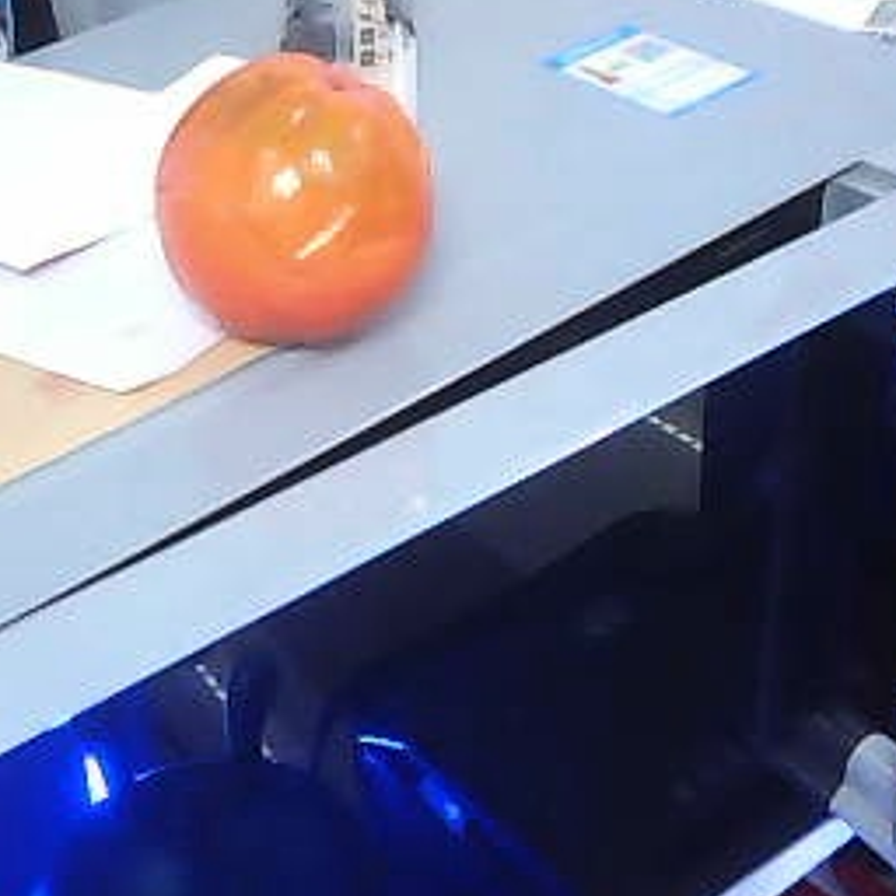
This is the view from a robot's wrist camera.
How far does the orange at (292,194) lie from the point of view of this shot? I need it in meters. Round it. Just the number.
0.41
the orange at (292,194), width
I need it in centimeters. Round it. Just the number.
8
